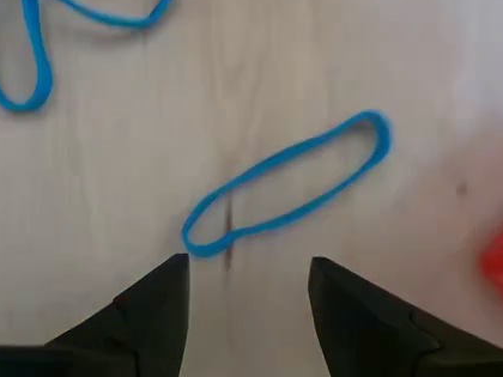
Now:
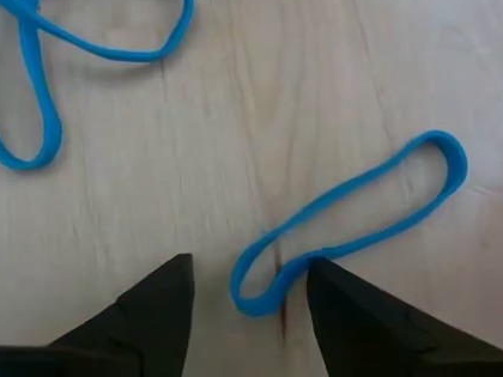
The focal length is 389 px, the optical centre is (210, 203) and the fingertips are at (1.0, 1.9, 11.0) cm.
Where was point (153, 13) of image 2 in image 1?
out of view
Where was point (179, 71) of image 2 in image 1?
[160, 39]
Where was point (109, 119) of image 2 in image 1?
[96, 75]
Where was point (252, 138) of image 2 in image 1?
[216, 102]
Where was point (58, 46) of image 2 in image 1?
[54, 6]
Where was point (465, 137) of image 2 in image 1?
[394, 116]
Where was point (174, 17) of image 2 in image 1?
out of view
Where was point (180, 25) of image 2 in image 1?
out of view
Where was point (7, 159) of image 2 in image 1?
[2, 102]
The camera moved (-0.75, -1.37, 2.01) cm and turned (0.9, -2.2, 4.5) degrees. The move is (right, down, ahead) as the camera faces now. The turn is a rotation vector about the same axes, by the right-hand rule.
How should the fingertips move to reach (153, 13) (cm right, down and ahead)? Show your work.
In image 1: out of view, so can't triangulate
Depth: about 11.7 cm
Right of the camera = (x - centre x) * depth / focal length = (153 - 210) * 11.7 / 389 = -1.7 cm
Down from the camera = (y - centre y) * depth / focal length = (13 - 203) * 11.7 / 389 = -5.7 cm
Offset = (right, down, depth) - fingertips = (-1.7, -5.7, 11.7) - (1.0, 1.9, 11.0) = (-2.7, -7.6, 0.7) cm
Between the fingers? no
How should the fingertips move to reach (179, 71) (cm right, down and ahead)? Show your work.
In image 1: (160, 39)
Lens distortion: small
Corrected for the turn = (160, 39) rotated by (-0.9, 2.2, -4.5) degrees = (163, 51)
Parallax in y = 51 - 71 = -20 px
Pixels from centre = 51 - 203 = -152 px
Depth = (focal length * move down - pixels from centre * move ahead) / parallax = (389 * (-1.37) - (-152) * 2.01) / (-20) = (-532.93 - (-305.52)) / (-20) = -227.41 / (-20) = 11.4 cm
Right of the camera = (x - centre x) * depth / focal length = (179 - 210) * 11.4 / 389 = -0.9 cm
Down from the camera = (y - centre y) * depth / focal length = (71 - 203) * 11.4 / 389 = -3.9 cm
Offset = (right, down, depth) - fingertips = (-0.9, -3.9, 11.4) - (1.0, 1.9, 11.0) = (-1.9, -5.8, 0.4) cm
Between the fingers? no
